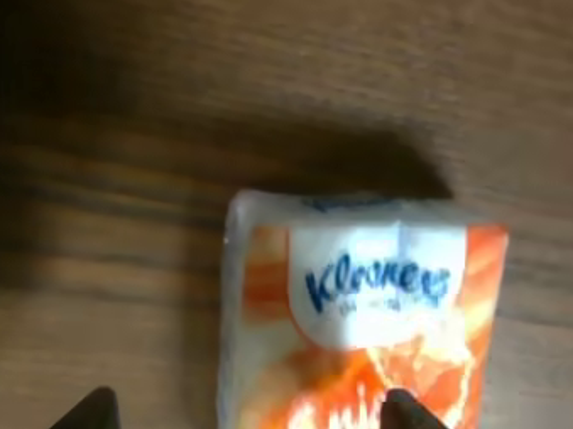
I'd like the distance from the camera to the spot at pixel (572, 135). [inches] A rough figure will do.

5 inches

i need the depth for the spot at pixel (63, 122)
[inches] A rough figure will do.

4 inches

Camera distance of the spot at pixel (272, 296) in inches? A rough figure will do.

4 inches

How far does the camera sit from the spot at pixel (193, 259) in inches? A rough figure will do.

5 inches

